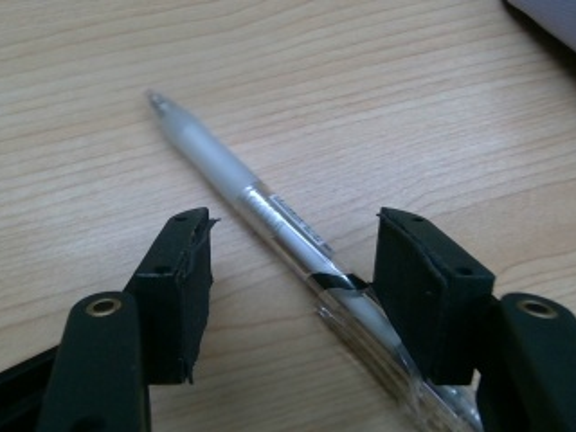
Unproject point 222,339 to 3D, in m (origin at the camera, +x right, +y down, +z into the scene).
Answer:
(-0.019, 0.035, 0.108)

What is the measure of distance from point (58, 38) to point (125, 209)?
0.09 metres

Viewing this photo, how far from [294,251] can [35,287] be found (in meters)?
0.08

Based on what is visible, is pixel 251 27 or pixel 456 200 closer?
pixel 456 200

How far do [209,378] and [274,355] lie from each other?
0.73 inches

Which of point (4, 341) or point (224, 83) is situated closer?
point (4, 341)

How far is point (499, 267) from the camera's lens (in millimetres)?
123

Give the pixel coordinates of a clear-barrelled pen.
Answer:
(270, 216)

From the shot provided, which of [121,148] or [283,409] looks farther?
[121,148]

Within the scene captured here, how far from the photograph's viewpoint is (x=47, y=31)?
15.0 cm

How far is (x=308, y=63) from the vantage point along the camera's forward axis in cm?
15.2

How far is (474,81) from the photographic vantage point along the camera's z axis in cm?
15.4

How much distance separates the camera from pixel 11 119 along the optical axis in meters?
0.13

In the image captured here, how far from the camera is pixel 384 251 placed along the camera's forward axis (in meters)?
0.09

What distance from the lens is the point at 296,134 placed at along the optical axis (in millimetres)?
138

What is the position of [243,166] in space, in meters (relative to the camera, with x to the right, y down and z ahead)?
(-0.014, -0.016, 0.124)

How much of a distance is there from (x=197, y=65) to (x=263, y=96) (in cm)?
3.0

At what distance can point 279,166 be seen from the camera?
132 millimetres
